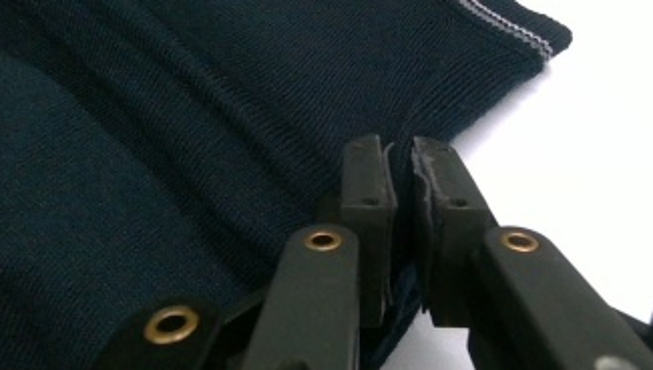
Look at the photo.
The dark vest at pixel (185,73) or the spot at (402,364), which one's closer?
The spot at (402,364) is the nearer one.
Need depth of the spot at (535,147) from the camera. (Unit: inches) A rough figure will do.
Looks like 6 inches.
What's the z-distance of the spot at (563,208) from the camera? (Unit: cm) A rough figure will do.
Its depth is about 14 centimetres.
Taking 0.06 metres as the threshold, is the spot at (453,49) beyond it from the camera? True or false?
True
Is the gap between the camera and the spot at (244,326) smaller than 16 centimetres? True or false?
True
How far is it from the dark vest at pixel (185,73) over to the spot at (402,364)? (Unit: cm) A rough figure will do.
I'd say 12 centimetres.
